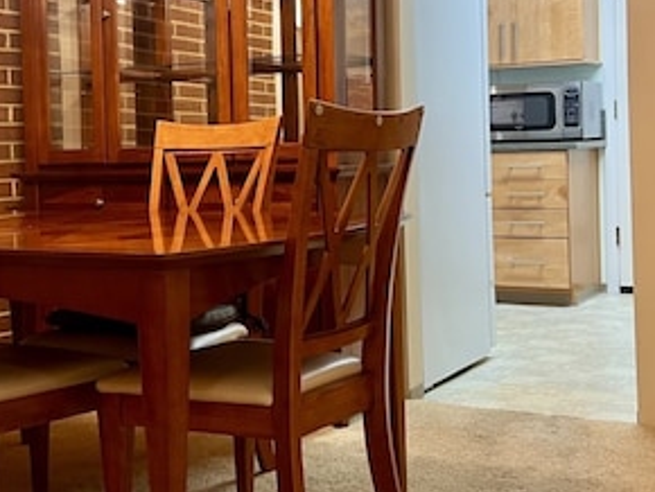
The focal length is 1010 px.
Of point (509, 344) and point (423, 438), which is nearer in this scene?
point (423, 438)

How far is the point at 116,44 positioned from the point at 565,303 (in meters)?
3.01

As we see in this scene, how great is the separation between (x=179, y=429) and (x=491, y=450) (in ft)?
4.33

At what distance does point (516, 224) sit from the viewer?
5461 millimetres

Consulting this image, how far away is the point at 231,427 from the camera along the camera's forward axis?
6.00ft

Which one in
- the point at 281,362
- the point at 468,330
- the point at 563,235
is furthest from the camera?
the point at 563,235

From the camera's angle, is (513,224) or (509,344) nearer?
(509,344)

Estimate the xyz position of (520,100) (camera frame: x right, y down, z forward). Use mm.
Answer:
(1068, -808, 5564)

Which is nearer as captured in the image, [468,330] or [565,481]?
[565,481]

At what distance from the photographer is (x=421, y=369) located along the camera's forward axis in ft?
11.5

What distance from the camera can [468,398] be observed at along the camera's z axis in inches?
136

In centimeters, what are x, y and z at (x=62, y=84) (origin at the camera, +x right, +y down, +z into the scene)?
(-93, -57, 351)

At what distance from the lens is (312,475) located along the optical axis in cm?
262

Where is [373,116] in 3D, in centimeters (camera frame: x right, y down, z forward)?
(8, -24, 184)

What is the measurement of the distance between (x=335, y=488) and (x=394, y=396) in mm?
355

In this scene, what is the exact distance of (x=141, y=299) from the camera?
1.67 m

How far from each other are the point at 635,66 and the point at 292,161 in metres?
1.06

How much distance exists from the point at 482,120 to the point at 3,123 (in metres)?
1.82

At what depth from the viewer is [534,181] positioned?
543 cm

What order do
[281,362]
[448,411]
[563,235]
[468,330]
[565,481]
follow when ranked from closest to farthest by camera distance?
[281,362] → [565,481] → [448,411] → [468,330] → [563,235]

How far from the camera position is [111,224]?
2.32 meters

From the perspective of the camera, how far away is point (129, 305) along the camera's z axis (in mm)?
1681

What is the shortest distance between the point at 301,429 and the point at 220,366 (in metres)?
0.22
